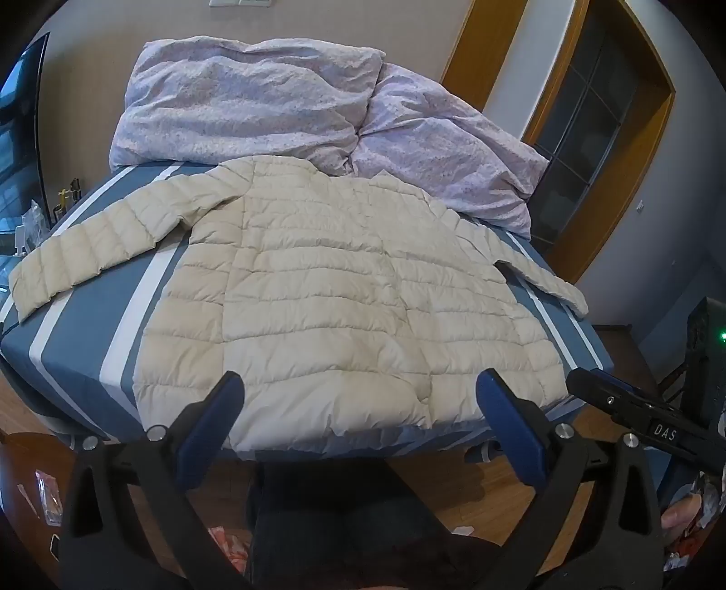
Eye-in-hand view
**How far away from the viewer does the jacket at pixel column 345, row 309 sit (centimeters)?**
The distance from the camera to the jacket at pixel column 345, row 309 is 27.1 centimeters.

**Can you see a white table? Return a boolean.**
false

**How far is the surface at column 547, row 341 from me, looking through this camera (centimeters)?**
The depth of the surface at column 547, row 341 is 34.9 centimeters.

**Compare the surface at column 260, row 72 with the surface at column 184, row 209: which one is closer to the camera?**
In this photo, of the surface at column 260, row 72 and the surface at column 184, row 209, the one closer to the camera is the surface at column 184, row 209.

